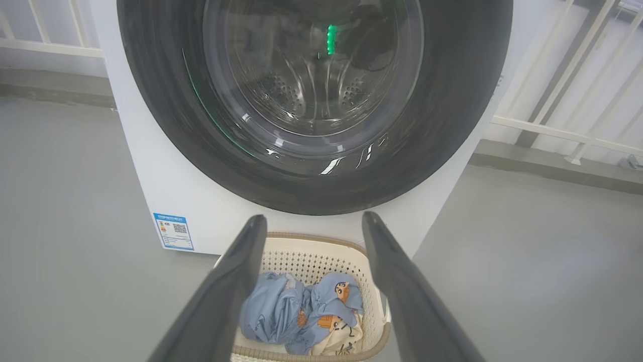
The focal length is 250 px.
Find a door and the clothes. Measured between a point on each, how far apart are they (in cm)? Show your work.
Door: at (441, 126), depth ≈ 35.7 cm
Clothes: at (301, 311), depth ≈ 47.4 cm
Offset in the image plane ≈ 39.0 cm
Depth offset = 47.4 - 35.7 = 11.7 cm
Distance = sqrt(offset in the image plane^2 + depth offset^2) = sqrt(39.0^2 + 11.7^2) = 40.7 cm
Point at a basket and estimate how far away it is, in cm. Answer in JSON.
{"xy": [311, 251], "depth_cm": 54.4}
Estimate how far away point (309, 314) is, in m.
0.479
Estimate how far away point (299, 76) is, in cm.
39.7
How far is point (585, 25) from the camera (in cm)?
105.5
